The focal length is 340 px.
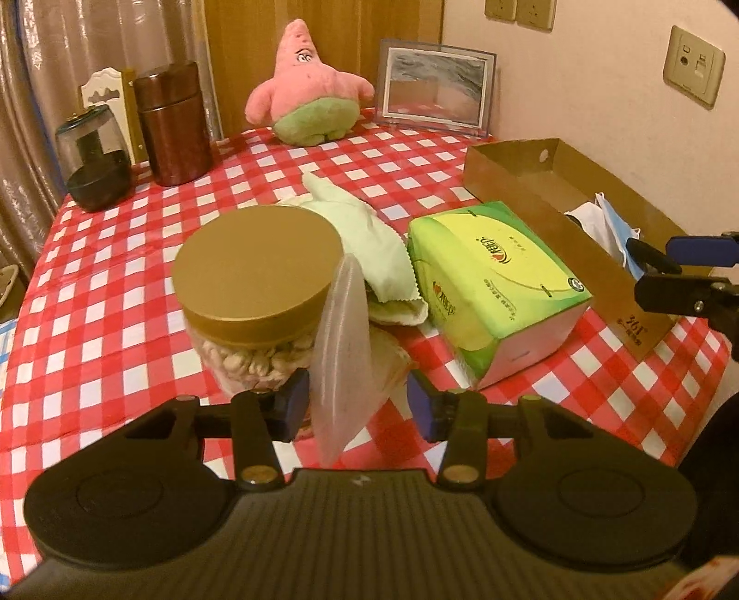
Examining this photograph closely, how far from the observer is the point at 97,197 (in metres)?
0.420

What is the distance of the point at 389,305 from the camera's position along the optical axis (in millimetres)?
271

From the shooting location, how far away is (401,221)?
0.403m

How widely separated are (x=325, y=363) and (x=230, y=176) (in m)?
0.447

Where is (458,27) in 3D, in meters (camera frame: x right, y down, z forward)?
(0.211, -0.568, 0.559)

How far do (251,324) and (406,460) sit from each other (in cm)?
15.0

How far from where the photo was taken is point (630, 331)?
0.856 feet

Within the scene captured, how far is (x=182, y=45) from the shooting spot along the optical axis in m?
0.973

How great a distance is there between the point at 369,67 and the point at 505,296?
0.631 metres

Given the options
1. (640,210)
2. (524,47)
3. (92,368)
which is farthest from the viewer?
(524,47)

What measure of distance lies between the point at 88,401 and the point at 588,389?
44.8 cm

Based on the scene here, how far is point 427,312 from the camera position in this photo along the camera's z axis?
11.03 inches

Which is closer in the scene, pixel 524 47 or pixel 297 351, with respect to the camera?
pixel 297 351

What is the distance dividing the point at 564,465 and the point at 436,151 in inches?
22.07

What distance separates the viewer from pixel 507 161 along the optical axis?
45.5 centimetres

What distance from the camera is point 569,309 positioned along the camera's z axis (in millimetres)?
209

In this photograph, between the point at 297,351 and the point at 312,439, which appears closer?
the point at 297,351

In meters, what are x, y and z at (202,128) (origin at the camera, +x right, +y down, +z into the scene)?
(-0.253, -0.262, 0.468)

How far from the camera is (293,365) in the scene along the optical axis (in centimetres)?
17.0

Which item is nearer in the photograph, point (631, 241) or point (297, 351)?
point (297, 351)

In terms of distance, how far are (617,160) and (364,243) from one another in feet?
1.408

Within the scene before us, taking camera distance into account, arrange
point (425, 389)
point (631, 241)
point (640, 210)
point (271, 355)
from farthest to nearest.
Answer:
point (640, 210), point (631, 241), point (271, 355), point (425, 389)

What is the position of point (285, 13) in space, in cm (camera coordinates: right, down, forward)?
(-13.7, -51.3, 47.1)
